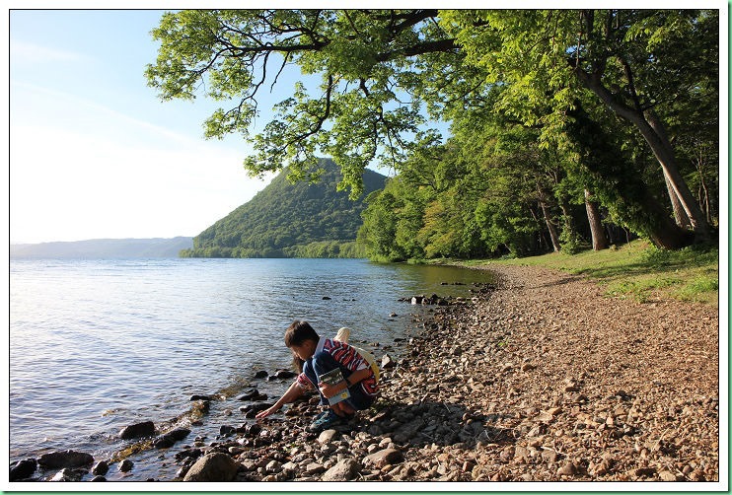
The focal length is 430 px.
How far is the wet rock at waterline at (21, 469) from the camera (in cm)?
558.6
